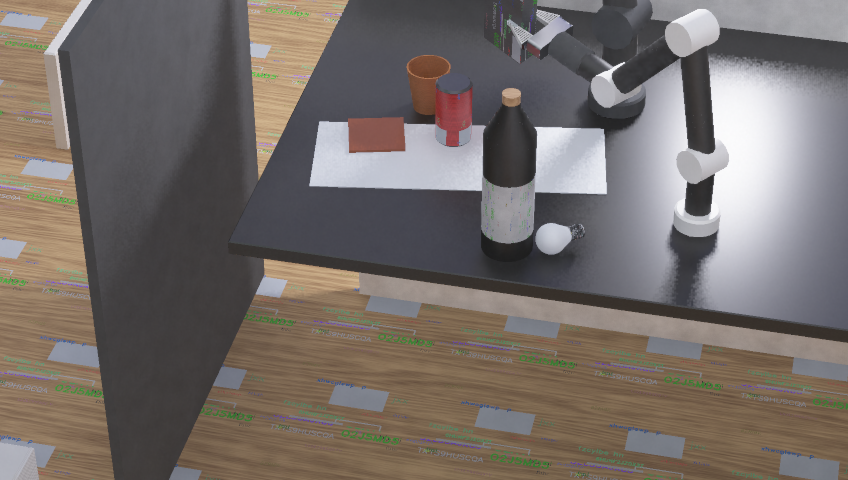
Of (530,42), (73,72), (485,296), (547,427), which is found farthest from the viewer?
(485,296)

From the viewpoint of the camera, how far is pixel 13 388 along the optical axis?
4360 millimetres

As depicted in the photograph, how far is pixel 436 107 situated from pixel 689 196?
1.644 ft

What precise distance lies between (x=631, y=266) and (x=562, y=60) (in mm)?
415

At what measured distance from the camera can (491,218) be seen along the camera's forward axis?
334.9 centimetres

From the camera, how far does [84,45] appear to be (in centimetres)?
332.0

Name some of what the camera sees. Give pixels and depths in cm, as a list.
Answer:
- cup [425, 81]: 368.0 cm
- bottle [508, 181]: 328.9 cm

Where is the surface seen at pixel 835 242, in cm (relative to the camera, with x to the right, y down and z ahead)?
(70.0, 0.4, 343.4)

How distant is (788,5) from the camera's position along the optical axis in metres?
3.915

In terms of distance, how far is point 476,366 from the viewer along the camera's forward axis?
4.415 meters

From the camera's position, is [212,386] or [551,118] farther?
[212,386]

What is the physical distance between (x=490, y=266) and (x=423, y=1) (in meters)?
0.861

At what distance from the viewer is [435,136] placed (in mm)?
3669

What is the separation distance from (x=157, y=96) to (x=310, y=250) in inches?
20.28

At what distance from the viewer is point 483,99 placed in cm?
377.9

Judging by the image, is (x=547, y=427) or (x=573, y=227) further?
(x=547, y=427)

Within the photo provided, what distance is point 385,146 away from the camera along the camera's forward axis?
11.966ft

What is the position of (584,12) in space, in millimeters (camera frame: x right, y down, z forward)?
(320, -454, 4024)
